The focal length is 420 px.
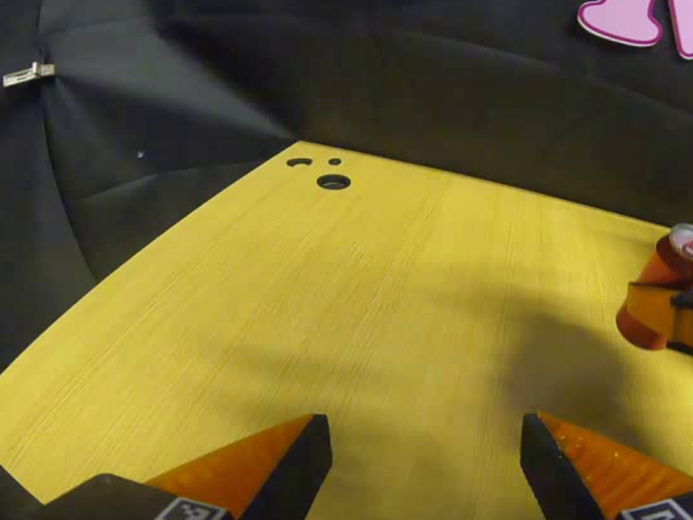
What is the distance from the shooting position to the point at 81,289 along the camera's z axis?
713 millimetres

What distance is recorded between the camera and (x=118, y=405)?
0.31 meters

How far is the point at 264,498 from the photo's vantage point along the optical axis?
99mm

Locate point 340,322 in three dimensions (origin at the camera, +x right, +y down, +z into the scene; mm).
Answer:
(-8, 72, 412)

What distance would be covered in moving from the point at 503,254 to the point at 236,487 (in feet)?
1.60

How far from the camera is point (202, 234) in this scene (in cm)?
53.1

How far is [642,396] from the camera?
31.6cm

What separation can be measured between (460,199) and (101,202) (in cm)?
66.6

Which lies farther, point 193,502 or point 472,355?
point 472,355

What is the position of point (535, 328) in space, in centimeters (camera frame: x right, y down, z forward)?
(20.3, 8.8, 40.5)

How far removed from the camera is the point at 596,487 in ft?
0.28

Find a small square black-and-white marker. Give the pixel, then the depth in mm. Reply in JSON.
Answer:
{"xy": [189, 515], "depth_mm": 78}

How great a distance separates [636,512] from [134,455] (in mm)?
342

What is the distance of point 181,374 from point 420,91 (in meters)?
0.52

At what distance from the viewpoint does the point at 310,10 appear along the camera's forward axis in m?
0.50

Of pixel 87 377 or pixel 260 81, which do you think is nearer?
pixel 87 377

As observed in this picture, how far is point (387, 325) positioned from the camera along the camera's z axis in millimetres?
411
